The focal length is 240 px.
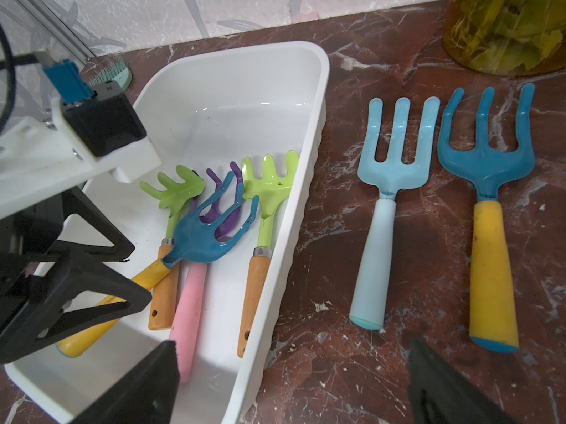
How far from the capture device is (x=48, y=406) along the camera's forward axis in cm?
17.7

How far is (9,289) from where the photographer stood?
0.418 ft

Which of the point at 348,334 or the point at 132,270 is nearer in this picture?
the point at 348,334

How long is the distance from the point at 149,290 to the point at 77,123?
0.160 meters

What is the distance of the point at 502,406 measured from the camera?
0.153 m

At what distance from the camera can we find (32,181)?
12.8cm

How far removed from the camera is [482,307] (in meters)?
0.162

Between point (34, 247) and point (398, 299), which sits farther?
point (398, 299)

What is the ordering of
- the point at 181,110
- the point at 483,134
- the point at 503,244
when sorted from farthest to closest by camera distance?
the point at 181,110 → the point at 483,134 → the point at 503,244

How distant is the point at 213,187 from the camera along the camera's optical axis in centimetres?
30.9

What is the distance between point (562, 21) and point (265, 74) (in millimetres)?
284

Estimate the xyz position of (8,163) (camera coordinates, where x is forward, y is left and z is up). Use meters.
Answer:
(0.126, 0.140, 0.023)

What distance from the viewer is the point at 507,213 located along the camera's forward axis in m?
0.197

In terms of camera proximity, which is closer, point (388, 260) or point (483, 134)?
point (388, 260)

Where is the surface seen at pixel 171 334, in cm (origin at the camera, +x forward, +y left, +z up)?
(22.1, 10.1, -10.4)

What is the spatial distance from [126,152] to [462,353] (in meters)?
0.261

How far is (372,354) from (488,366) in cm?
7.7

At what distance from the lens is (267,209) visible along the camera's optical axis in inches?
10.20

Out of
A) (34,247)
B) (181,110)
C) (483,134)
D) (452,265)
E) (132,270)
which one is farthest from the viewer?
(181,110)

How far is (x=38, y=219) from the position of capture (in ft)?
0.468

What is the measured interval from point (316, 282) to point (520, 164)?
202mm

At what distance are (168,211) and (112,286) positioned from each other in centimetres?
16.9

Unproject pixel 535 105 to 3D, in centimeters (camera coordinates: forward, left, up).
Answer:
(22.3, -24.3, 9.5)
